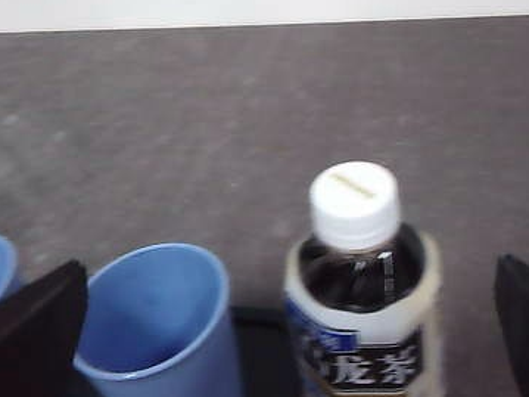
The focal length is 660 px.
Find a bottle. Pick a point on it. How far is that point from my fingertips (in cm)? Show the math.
Where the fingertips would meet: pixel (295, 280), depth ≈ 12.3 cm
Bottle: pixel (364, 278), depth ≈ 23.7 cm
Forward = object depth - fingertip depth = 23.7 - 12.3 = 11.4 cm
Right of the fingertips ≈ 2.6 cm
Down from the fingertips ≈ 2.6 cm
Total distance = √(forward² + right² + down²) = √(11.4² + 2.6² + 2.6²) = 12.0 cm
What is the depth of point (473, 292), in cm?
44.3
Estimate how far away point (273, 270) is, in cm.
48.3
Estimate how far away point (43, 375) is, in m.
0.105
